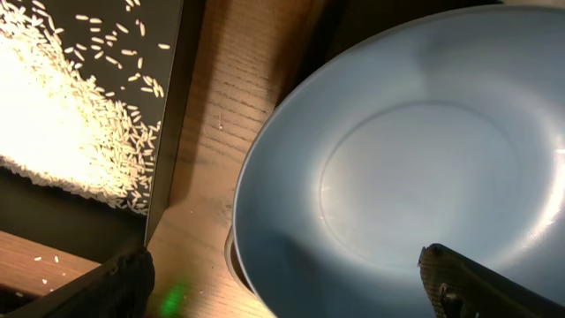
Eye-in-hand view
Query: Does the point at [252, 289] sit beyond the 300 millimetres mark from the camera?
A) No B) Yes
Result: A
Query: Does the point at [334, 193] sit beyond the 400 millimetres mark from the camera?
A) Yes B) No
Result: B
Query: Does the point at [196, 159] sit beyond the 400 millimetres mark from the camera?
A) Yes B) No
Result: B
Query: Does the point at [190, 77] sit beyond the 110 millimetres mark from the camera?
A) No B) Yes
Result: B
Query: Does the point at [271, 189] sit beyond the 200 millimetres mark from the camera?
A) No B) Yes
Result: A
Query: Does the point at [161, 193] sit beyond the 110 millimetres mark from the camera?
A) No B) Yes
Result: B
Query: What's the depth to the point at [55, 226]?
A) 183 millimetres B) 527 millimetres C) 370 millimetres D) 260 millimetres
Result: A
